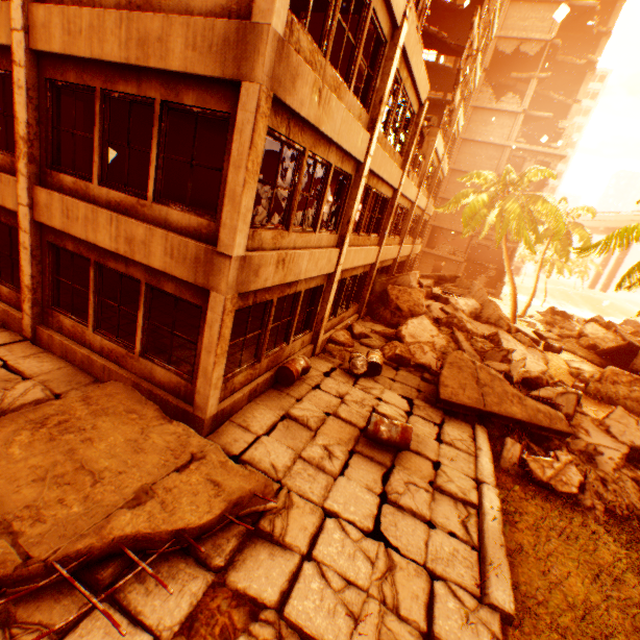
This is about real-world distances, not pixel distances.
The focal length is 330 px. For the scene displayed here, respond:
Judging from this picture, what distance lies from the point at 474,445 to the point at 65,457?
26.8ft

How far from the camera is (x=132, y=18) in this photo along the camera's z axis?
16.3 feet

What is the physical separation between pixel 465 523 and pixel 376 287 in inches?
465

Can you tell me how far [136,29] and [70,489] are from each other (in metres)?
6.54

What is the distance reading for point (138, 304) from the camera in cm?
1004

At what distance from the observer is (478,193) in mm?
24566

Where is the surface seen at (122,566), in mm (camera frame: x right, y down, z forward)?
(-2346, 2929, 3981)

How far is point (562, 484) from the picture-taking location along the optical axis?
7.44 metres

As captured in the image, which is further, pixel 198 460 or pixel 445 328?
pixel 445 328

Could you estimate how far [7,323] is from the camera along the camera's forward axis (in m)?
8.12

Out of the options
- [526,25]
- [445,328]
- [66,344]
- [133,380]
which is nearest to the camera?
[133,380]

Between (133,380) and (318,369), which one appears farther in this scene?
(318,369)

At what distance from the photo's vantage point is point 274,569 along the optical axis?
14.5ft

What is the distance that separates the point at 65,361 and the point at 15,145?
12.7 metres

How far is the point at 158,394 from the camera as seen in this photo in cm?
649

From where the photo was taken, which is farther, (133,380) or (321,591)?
(133,380)

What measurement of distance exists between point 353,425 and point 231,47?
23.4 ft

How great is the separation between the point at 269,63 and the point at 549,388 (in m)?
11.6

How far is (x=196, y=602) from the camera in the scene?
12.8 feet

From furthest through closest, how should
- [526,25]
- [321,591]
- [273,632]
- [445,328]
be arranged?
1. [526,25]
2. [445,328]
3. [321,591]
4. [273,632]

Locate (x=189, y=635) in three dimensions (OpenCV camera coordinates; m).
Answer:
(-1.43, 3.45, 3.68)

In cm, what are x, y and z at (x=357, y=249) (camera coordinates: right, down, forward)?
(124, -235, 1112)

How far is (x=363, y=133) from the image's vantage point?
26.7 ft
